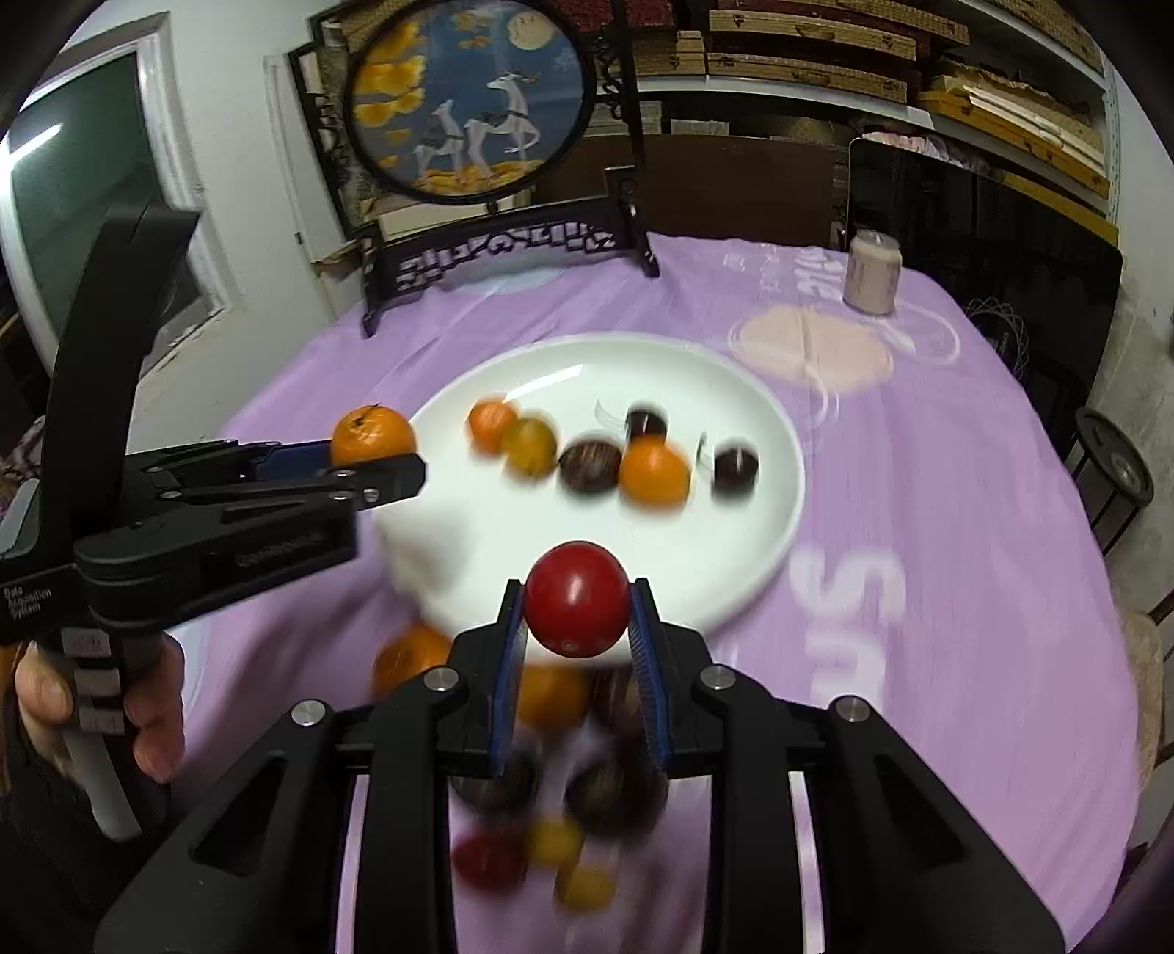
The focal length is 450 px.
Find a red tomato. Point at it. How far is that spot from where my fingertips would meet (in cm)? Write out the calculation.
Where the fingertips would meet: pixel (584, 603), depth: about 12.9 cm
Red tomato: pixel (578, 599), depth: about 10.4 cm
Forward = object depth - fingertip depth = 10.4 - 12.9 = -2.5 cm
Right of the fingertips: about -0.2 cm
Down from the fingertips: about -0.8 cm
Total distance = sqrt(forward^2 + right^2 + down^2) = sqrt((-2.5)^2 + (-0.2)^2 + (-0.8)^2) = 2.6 cm
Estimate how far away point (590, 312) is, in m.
0.458
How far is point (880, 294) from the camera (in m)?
0.390
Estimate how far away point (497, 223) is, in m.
0.509
